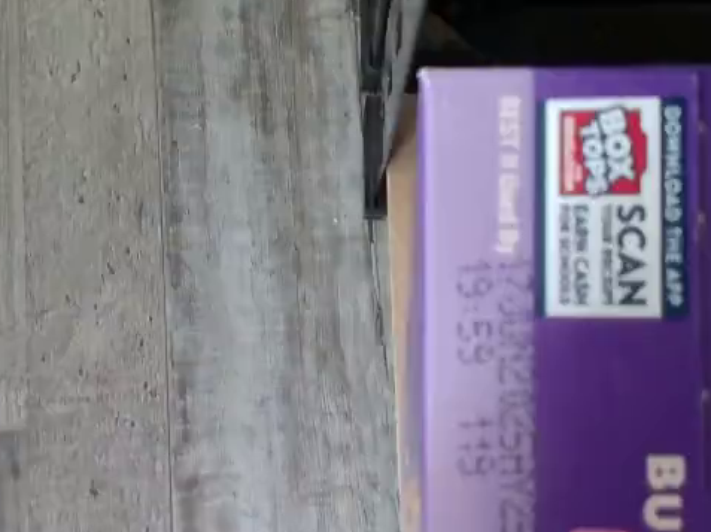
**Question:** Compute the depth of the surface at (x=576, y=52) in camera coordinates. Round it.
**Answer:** Maybe 0.26m.

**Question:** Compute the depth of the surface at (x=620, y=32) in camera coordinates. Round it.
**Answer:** Maybe 0.26m.

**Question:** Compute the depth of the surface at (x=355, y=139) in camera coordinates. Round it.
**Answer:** Maybe 0.38m.

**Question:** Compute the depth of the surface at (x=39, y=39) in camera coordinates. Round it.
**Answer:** Maybe 0.38m.

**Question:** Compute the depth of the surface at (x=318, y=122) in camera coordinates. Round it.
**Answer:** Maybe 0.38m.

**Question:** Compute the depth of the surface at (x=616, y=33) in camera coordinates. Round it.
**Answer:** Maybe 0.26m.

